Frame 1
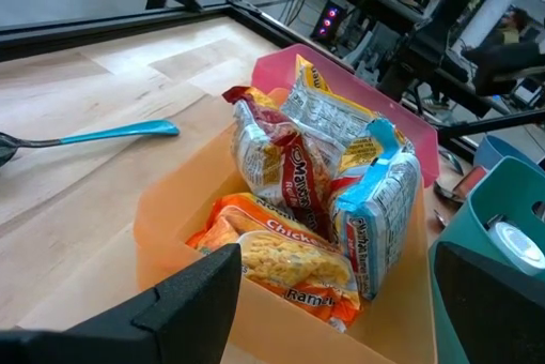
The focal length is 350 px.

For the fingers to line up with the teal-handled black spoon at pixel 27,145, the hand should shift 207 millimeters to the left.
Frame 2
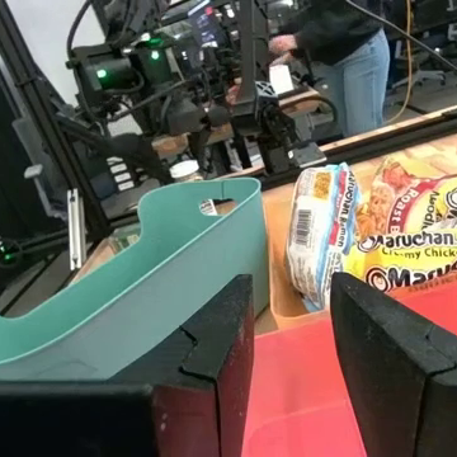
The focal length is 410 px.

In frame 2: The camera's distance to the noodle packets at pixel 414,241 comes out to 275 millimeters.
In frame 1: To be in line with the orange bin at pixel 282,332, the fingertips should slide 24 millimeters to the left.
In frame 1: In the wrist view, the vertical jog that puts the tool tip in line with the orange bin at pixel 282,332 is 83 millimeters down.
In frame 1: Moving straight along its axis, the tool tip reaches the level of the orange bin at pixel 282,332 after 60 millimeters.
